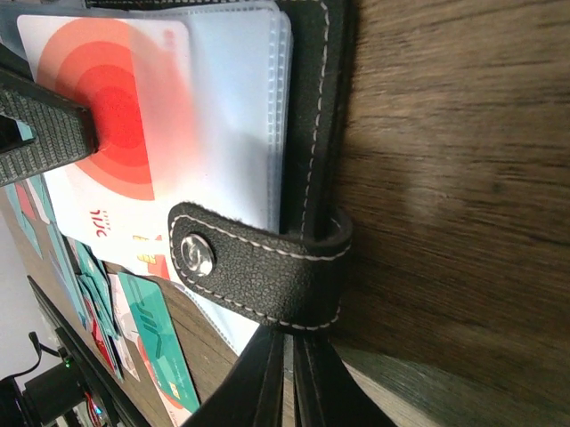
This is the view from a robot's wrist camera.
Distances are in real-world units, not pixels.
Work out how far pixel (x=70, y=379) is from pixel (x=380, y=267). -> ~53.9 centimeters
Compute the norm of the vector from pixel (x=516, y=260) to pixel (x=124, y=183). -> ~10.4 centimeters
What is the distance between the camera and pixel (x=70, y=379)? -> ~46.3 centimeters
